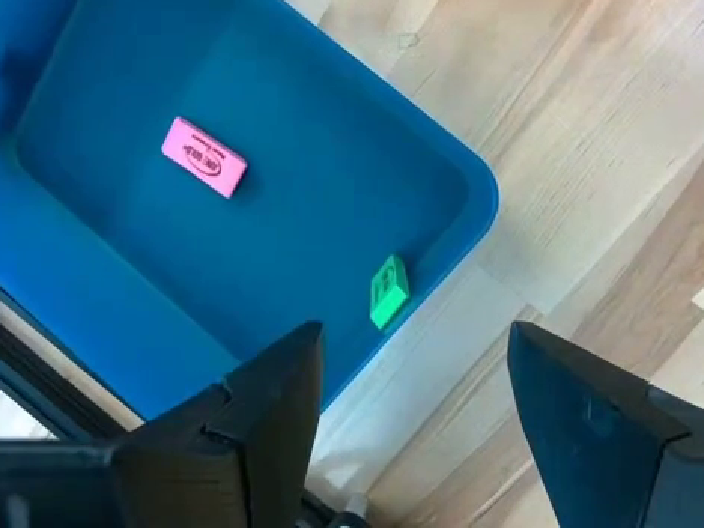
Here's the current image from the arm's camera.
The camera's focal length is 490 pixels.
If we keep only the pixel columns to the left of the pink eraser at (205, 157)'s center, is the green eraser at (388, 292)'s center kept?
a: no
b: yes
a
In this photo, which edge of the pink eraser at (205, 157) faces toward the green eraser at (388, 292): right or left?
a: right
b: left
a
